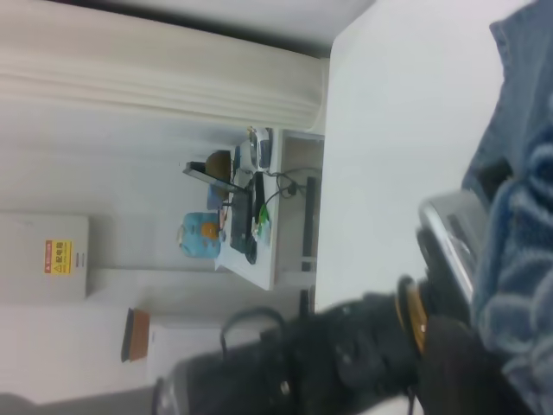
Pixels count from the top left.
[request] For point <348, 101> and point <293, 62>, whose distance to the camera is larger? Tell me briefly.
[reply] Out of point <348, 101> and point <293, 62>, the one further from the camera is point <293, 62>.
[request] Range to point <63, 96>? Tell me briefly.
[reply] Looking through the camera, point <63, 96> is about 38.2 in away.
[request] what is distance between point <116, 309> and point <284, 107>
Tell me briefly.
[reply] The distance separating point <116, 309> and point <284, 107> is roughly 114.6 in.
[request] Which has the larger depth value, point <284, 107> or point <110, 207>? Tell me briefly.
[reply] Of the pair point <284, 107> and point <110, 207>, the one farther out is point <110, 207>.
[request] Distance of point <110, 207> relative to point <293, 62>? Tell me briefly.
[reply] The straight-line distance between point <293, 62> and point <110, 207> is 108.1 in.
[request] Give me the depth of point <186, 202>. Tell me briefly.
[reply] Point <186, 202> appears at a camera distance of 141.8 in.
